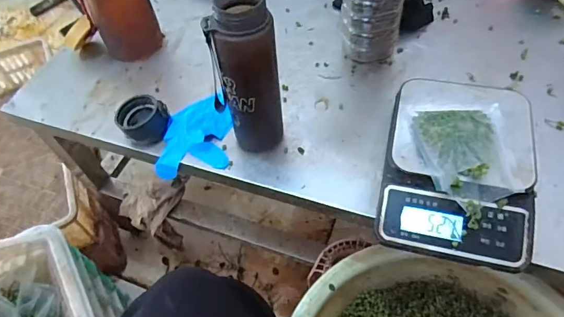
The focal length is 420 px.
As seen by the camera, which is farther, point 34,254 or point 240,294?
point 34,254

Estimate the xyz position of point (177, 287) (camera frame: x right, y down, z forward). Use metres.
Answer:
(-0.101, 0.125, 0.407)

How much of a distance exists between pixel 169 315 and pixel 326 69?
1.309ft

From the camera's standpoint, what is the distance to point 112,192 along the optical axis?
808 mm

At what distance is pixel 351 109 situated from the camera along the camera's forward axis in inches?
22.25

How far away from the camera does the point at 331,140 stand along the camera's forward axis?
53.9 cm

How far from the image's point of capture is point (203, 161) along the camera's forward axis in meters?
0.53

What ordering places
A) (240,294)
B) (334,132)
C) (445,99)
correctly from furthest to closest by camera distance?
1. (334,132)
2. (445,99)
3. (240,294)

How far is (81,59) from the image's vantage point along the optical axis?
667mm

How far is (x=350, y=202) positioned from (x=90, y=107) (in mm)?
400

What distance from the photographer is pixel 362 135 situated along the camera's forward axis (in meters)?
0.54

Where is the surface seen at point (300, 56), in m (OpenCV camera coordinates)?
(0.028, -0.158, 0.645)

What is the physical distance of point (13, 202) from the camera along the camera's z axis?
89.0cm

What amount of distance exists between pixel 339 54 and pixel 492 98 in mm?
233

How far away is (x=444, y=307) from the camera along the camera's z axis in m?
0.55

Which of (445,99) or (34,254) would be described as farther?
(34,254)

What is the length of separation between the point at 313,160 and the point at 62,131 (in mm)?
364

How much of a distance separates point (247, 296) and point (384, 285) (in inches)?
9.66

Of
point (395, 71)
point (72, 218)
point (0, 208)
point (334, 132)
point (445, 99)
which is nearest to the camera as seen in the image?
point (445, 99)

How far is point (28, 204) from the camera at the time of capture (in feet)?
2.92

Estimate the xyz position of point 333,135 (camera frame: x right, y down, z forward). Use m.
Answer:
(0.067, -0.031, 0.545)

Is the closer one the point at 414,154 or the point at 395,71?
the point at 414,154

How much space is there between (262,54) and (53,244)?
0.45m
